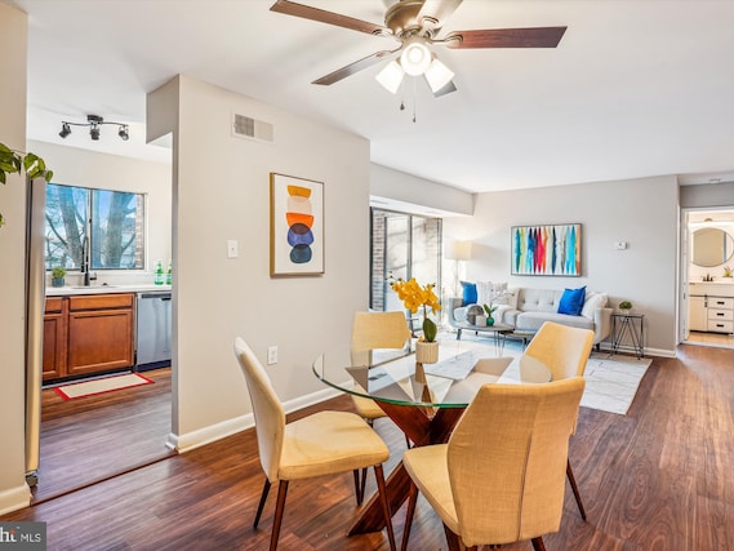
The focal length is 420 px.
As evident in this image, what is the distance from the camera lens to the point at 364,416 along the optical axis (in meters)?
2.27

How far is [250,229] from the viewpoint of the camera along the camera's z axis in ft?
9.95

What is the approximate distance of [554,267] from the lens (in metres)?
6.37

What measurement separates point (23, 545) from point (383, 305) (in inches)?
191

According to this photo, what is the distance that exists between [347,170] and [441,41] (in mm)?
2117

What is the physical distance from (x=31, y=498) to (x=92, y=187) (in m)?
3.54

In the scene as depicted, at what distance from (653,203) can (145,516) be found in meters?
6.45

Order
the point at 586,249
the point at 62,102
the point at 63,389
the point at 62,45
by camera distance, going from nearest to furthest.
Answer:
the point at 62,45, the point at 62,102, the point at 63,389, the point at 586,249

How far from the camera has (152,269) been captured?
200 inches

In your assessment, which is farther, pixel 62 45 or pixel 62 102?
pixel 62 102

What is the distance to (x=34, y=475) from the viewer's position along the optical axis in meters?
2.19

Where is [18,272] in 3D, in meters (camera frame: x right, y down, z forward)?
(-1.67, -0.01, 2.02)

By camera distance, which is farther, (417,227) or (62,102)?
(417,227)

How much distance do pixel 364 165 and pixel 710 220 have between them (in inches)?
267

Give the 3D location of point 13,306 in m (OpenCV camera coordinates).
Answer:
(-1.69, 0.15, 2.00)

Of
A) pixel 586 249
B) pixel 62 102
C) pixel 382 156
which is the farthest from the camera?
pixel 586 249

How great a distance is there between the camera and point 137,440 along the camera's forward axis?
110 inches

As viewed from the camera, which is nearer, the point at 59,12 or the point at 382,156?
the point at 59,12

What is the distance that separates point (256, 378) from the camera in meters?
1.52

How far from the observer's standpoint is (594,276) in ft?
20.0

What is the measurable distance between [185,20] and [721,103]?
11.8 ft

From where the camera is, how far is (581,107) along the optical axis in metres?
3.13

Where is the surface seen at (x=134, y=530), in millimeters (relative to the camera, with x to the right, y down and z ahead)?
(-1031, 1134, 1857)
